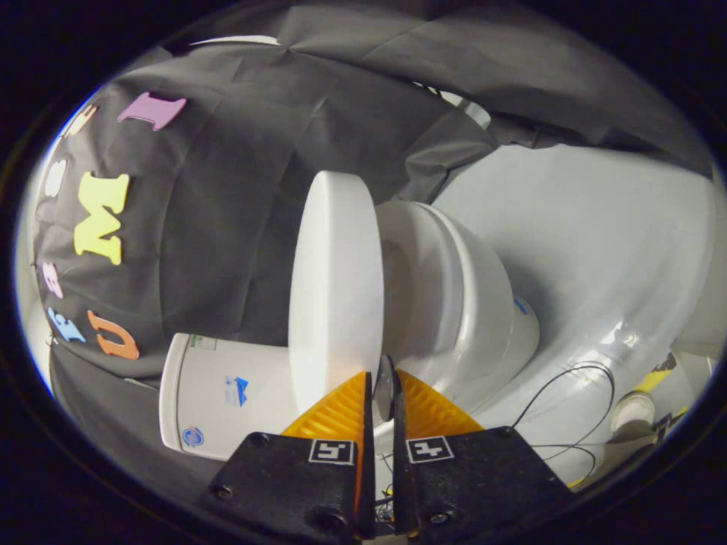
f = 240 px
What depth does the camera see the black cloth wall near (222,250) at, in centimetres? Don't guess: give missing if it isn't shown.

79.8

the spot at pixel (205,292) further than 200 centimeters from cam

no

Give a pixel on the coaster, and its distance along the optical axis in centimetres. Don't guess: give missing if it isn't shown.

missing

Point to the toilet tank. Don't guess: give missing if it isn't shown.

(222,401)

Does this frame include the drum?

no

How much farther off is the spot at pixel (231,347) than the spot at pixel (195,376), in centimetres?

12.1

